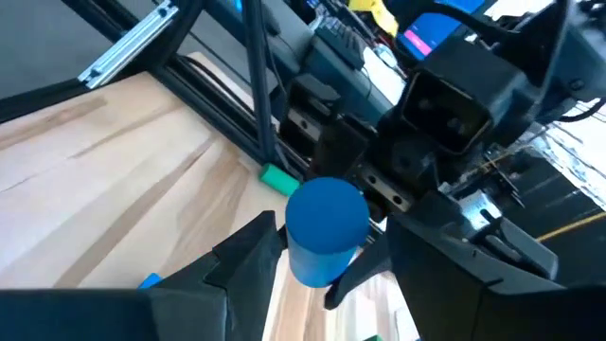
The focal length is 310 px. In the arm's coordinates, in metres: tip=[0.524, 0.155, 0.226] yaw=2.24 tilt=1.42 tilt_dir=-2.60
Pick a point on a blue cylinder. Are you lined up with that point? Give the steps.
Blue cylinder: pixel (326, 230)
Spot straight below the gripper: (337, 225)
Gap right in the picture ≈ -0.003 m
Gap up in the picture ≈ -0.003 m
Picture right, in the arm's axes = (cos(yaw), sin(yaw)) = (cos(2.24), sin(2.24)) = (-0.620, 0.784)
Picture up, in the arm's axes = (-sin(yaw), cos(yaw)) = (-0.784, -0.620)
Move = gap right * picture right + gap up * picture up = -0.003 * (-0.620, 0.784) + (-0.003) * (-0.784, -0.620) = (0.004, 0.000) m
Goal = tip + move = (0.524, 0.155) + (0.004, 0.000) = (0.528, 0.155) m
Length of the move = sqrt(0.004^2 + 0.000^2) = 0.004 m
Lined up (within 0.02 m)? 0.004 < 0.02, so yes
